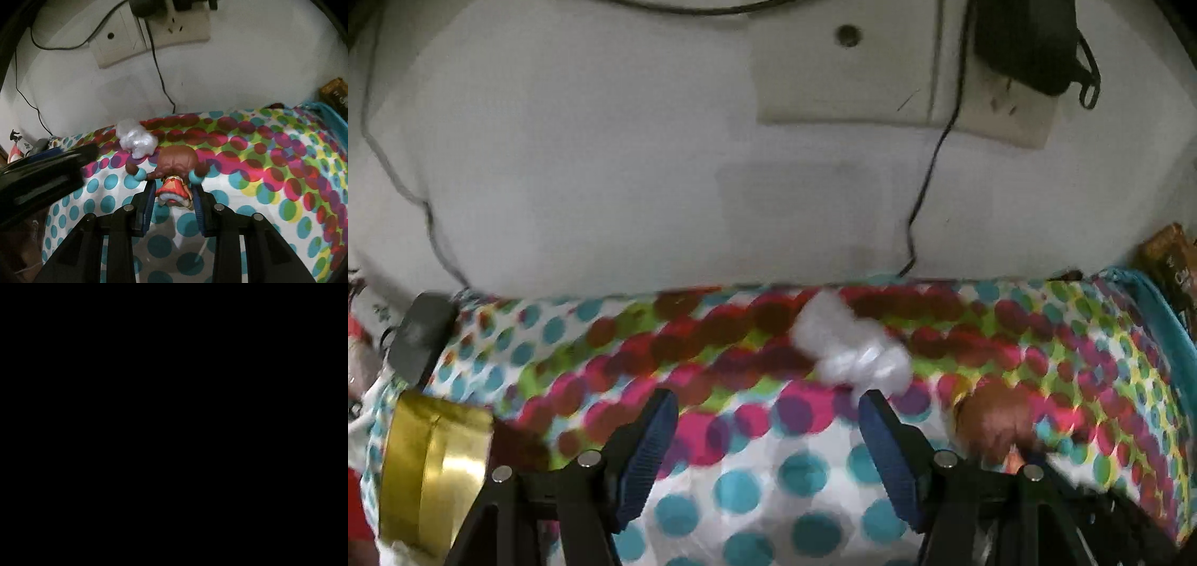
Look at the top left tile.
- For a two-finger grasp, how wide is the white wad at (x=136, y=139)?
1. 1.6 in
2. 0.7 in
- 1
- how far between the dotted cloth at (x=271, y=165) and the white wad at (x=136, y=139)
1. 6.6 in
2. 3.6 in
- 1
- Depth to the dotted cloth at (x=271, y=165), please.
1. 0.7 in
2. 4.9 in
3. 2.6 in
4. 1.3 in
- 2
